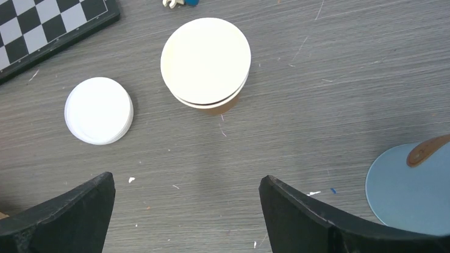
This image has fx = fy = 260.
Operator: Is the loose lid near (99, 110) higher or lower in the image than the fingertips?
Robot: higher
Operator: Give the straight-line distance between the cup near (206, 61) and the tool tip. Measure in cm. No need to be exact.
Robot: approximately 15 centimetres
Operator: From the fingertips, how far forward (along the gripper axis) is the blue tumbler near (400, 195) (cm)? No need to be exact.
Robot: approximately 4 centimetres
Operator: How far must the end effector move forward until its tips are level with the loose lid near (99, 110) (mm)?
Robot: approximately 194 millimetres
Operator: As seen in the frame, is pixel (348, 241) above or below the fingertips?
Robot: below
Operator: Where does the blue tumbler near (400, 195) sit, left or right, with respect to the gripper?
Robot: right
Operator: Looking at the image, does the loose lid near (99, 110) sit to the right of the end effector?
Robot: no
